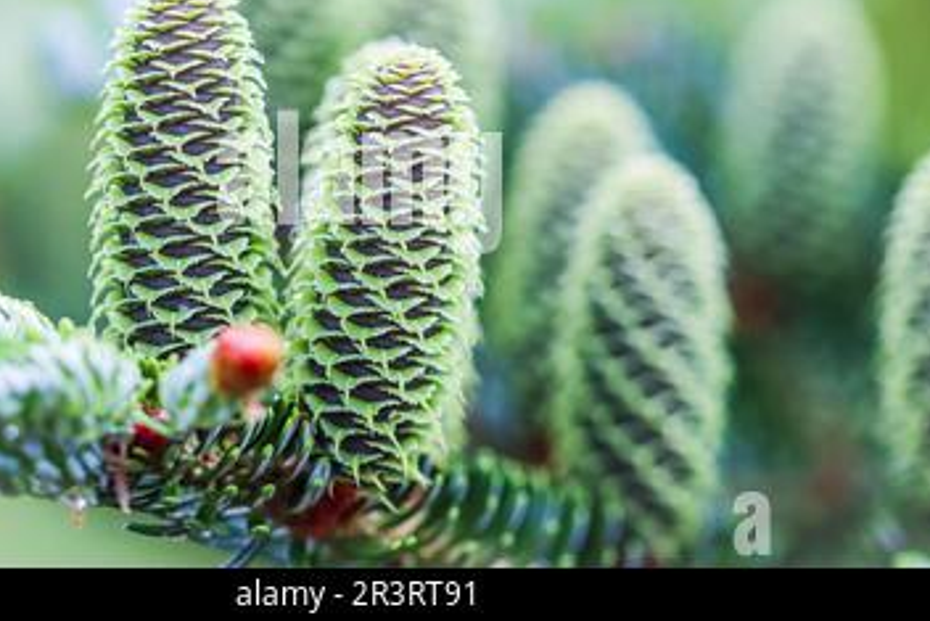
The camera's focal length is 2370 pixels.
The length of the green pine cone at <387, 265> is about 6 centimeters.
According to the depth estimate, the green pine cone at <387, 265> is 32 centimeters from the camera.
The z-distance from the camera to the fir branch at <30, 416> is 28 centimeters.
